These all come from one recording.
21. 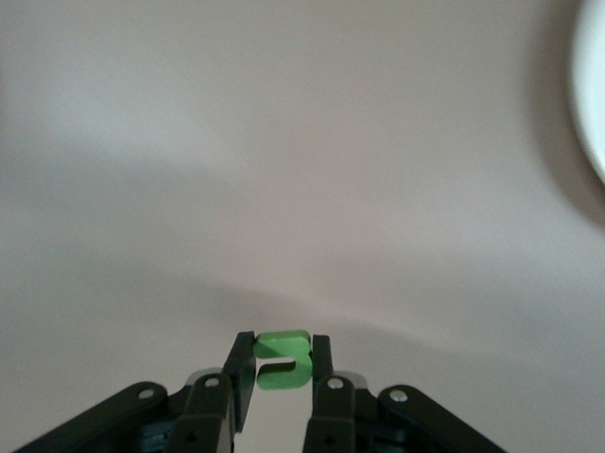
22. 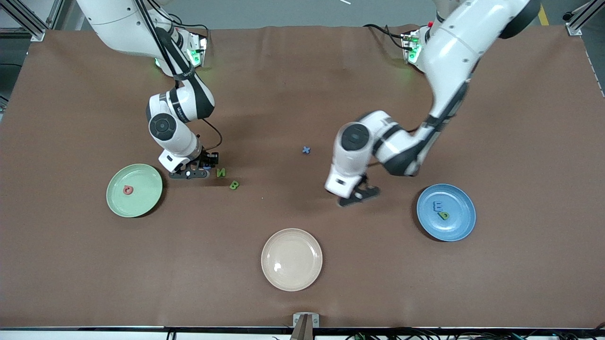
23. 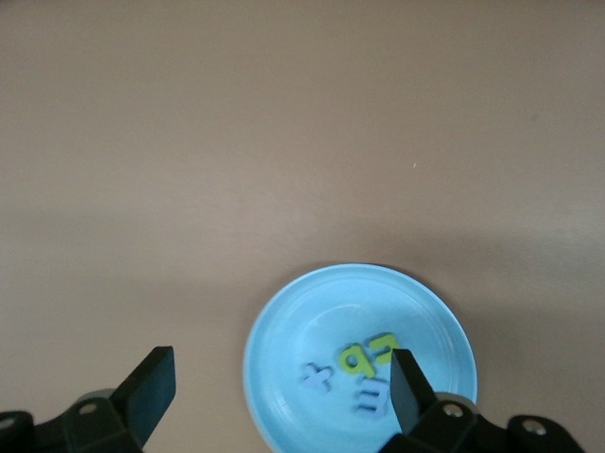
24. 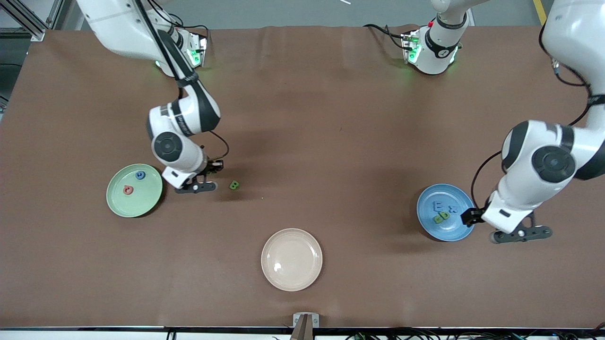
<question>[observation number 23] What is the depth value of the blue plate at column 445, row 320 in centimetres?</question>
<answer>31.0 centimetres.</answer>
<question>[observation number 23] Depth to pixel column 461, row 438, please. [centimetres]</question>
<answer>9.2 centimetres.</answer>
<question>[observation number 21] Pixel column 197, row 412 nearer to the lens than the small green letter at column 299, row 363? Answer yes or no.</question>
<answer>Yes.</answer>
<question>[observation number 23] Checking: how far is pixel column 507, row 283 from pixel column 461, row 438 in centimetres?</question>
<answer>26.6 centimetres.</answer>
